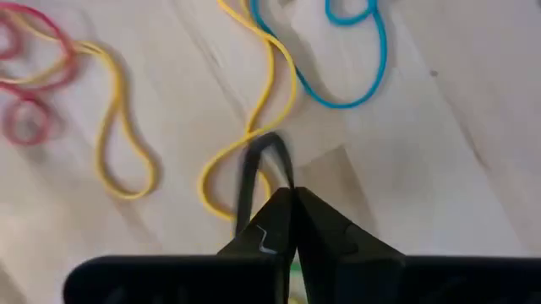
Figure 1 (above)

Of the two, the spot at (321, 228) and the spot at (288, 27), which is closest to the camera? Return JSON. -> {"estimate": "spot at (321, 228)"}
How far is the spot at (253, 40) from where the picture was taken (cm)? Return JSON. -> {"estimate_cm": 13.3}
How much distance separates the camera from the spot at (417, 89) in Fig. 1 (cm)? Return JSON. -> {"estimate_cm": 12.8}
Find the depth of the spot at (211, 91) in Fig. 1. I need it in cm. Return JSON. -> {"estimate_cm": 13.9}
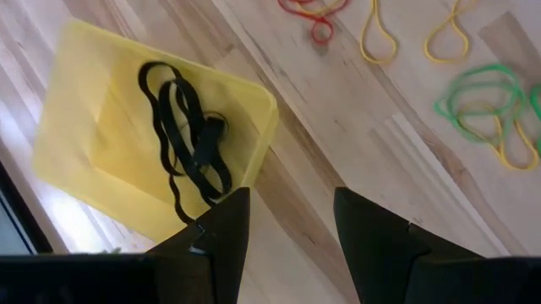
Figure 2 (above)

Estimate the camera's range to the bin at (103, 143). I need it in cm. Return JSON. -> {"estimate_cm": 36.8}
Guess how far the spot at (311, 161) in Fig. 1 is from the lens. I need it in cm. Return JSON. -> {"estimate_cm": 13.9}
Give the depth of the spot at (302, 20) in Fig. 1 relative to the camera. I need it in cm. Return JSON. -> {"estimate_cm": 12.9}
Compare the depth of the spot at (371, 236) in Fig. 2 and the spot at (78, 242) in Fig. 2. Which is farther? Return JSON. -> {"estimate": "spot at (78, 242) in Fig. 2"}
